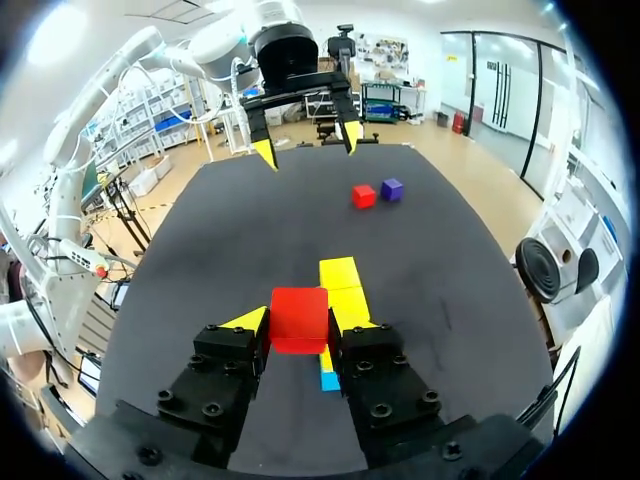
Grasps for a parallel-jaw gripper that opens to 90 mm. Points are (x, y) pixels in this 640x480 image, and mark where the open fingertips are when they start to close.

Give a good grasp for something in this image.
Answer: [[377, 185], [405, 200]]

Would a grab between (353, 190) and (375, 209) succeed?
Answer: Yes

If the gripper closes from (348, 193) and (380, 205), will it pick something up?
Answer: Yes

